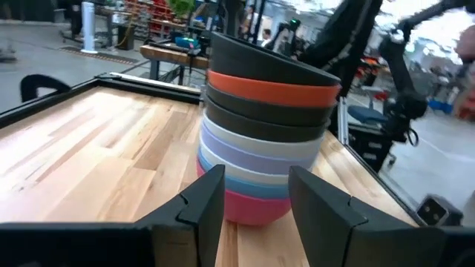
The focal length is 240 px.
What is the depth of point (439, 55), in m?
4.626
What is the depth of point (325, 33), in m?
0.757
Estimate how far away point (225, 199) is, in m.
0.267
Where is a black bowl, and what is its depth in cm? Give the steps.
Position in the image: (291, 116)
Opposite edges: (210, 98), (327, 119)
Span in the image = √((327 - 210)² + (119 - 98)²) = 119 px
Actual span ≈ 12.0 cm
Distance from the camera = focal length · actual span / span in the image = 240 · 12.0 / 119 = 24.2 cm
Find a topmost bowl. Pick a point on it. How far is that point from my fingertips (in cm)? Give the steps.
Where the fingertips would meet: pixel (261, 177), depth ≈ 11.0 cm
Topmost bowl: pixel (243, 60), depth ≈ 21.1 cm
Forward = object depth - fingertip depth = 21.1 - 11.0 = 10.1 cm
Right of the fingertips ≈ -0.7 cm
Down from the fingertips ≈ -8.5 cm
Total distance = √(forward² + right² + down²) = √(10.1² + (-0.7)² + (-8.5)²) = 13.2 cm
